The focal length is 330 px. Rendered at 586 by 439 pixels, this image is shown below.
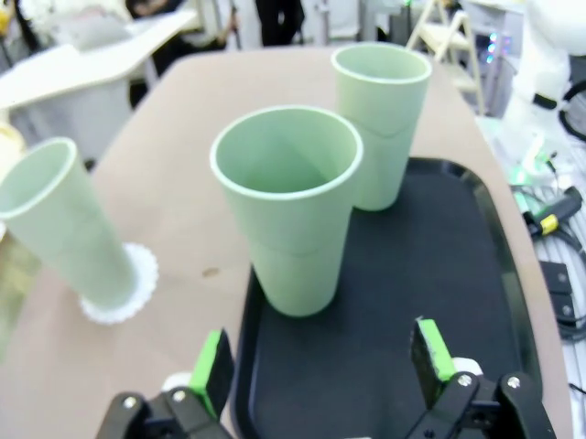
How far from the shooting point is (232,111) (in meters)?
0.516

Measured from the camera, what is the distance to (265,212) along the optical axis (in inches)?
6.66

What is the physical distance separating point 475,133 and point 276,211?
17.01 inches

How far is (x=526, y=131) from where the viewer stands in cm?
54.6

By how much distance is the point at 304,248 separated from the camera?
0.643 feet

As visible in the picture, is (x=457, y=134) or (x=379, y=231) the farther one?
(x=457, y=134)

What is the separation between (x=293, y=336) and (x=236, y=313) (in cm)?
5.9

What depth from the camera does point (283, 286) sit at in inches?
9.56

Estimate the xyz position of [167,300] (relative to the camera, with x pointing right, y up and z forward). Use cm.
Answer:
(-13.1, -6.3, 31.0)

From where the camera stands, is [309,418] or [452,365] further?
[309,418]

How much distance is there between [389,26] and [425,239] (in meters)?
2.002

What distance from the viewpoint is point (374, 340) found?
0.276 meters

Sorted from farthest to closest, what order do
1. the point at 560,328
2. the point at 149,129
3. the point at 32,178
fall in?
the point at 149,129 → the point at 560,328 → the point at 32,178

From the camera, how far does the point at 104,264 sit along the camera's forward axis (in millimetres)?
262

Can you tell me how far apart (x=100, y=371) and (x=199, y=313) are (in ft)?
0.392

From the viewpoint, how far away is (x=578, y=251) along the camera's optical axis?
0.477 meters

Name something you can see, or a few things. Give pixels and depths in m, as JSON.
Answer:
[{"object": "lacy coaster", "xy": [144, 274], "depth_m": 0.328}, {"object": "table", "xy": [184, 182], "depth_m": 0.412}, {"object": "back cup", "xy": [383, 133], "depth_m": 0.270}]

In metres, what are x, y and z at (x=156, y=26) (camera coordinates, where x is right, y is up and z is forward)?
(-0.541, 0.799, 1.001)
